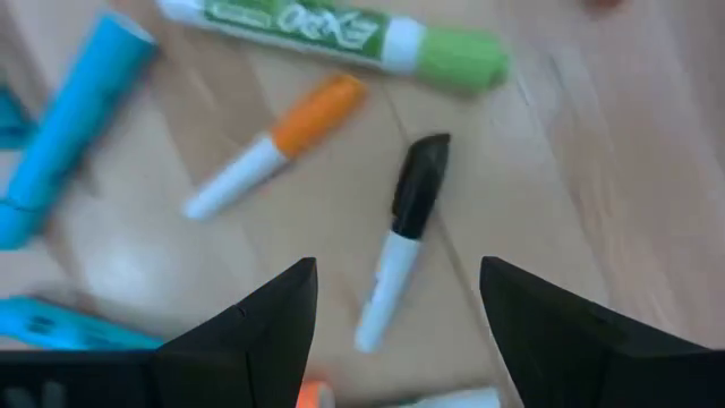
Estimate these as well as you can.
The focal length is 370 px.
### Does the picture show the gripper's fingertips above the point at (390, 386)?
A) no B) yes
B

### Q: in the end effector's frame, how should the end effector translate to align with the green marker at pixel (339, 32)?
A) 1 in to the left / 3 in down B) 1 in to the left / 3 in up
B

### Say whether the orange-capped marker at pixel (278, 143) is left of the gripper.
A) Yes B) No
A

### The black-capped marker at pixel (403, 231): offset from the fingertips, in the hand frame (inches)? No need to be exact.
0 in to the right / 0 in up / 1 in forward

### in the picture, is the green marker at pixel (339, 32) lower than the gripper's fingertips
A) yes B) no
B

